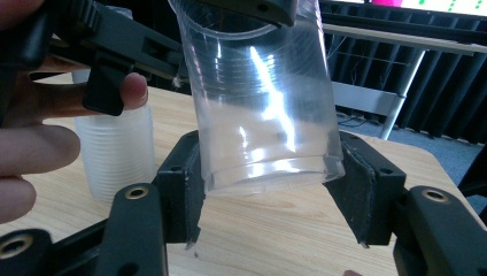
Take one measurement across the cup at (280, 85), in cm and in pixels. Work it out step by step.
True size ≈ 4.6 cm
Edges: (194, 100), (329, 78)
Size in the image = √((329 − 194)² + (100 − 78)²) = 137 px
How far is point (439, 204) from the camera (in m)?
0.062
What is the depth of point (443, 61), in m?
1.811
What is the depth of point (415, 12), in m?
1.699
